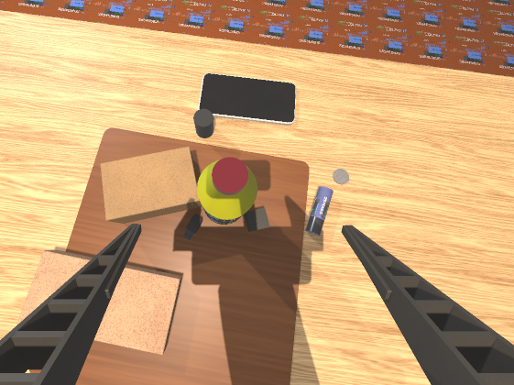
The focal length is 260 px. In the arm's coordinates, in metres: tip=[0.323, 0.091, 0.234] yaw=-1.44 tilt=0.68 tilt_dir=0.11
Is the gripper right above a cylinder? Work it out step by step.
Cylinder: at (203, 123)
Spot straight below the gripper: (225, 234)
Gap right in the picture ≈ -0.035 m
Gap up in the picture ≈ 0.156 m
Picture right, in the arm's axes = (cos(yaw), sin(yaw)) = (cos(-1.44), sin(-1.44)) = (0.130, -0.991)
Picture up, in the arm's axes = (-sin(yaw), cos(yaw)) = (0.991, 0.130)
Move = gap right × picture right + gap up × picture up = -0.035 × (0.130, -0.991) + 0.156 × (0.991, 0.130) = (0.150, 0.055) m
Target = tip + move = (0.323, 0.091) + (0.150, 0.055) = (0.473, 0.146) m
Distance to move = √(0.150² + 0.055²) = 0.160 m
Lined up (within 0.02 m)? 0.160 ≥ 0.02, so no
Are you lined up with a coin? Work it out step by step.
Coin: at (341, 176)
Spot straight below the gripper: (225, 234)
Gap right in the picture ≈ 0.180 m
Gap up in the picture ≈ 0.090 m
Picture right, in the arm's axes = (cos(yaw), sin(yaw)) = (cos(-1.44), sin(-1.44)) = (0.130, -0.991)
Picture up, in the arm's axes = (-sin(yaw), cos(yaw)) = (0.991, 0.130)
Move = gap right × picture right + gap up × picture up = 0.180 × (0.130, -0.991) + 0.090 × (0.991, 0.130) = (0.113, -0.167) m
Target = tip + move = (0.323, 0.091) + (0.113, -0.167) = (0.436, -0.076) m
Distance to move = √(0.113² + (-0.167)²) = 0.202 m
Lined up (within 0.02 m)? 0.202 ≥ 0.02, so no
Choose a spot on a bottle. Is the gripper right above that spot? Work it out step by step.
Bottle: at (227, 183)
Spot straight below the gripper: (225, 234)
Gap right in the picture ≈ -0.005 m
Gap up in the picture ≈ 0.037 m
Picture right, in the arm's axes = (cos(yaw), sin(yaw)) = (cos(-1.44), sin(-1.44)) = (0.130, -0.991)
Picture up, in the arm's axes = (-sin(yaw), cos(yaw)) = (0.991, 0.130)
Move = gap right × picture right + gap up × picture up = -0.005 × (0.130, -0.991) + 0.037 × (0.991, 0.130) = (0.036, 0.010) m
Target = tip + move = (0.323, 0.091) + (0.036, 0.010) = (0.359, 0.101) m
Distance to move = √(0.036² + 0.010²) = 0.037 m
Lined up (within 0.02 m)? 0.037 ≥ 0.02, so no
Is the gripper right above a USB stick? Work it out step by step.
USB stick: at (192, 226)
Spot straight below the gripper: (225, 234)
Gap right in the picture ≈ -0.048 m
Gap up in the picture ≈ 0.010 m
Picture right, in the arm's axes = (cos(yaw), sin(yaw)) = (cos(-1.44), sin(-1.44)) = (0.130, -0.991)
Picture up, in the arm's axes = (-sin(yaw), cos(yaw)) = (0.991, 0.130)
Move = gap right × picture right + gap up × picture up = -0.048 × (0.130, -0.991) + 0.010 × (0.991, 0.130) = (0.004, 0.049) m
Target = tip + move = (0.323, 0.091) + (0.004, 0.049) = (0.327, 0.140) m
Distance to move = √(0.004² + 0.049²) = 0.049 m
Lined up (within 0.02 m)? 0.049 ≥ 0.02, so no
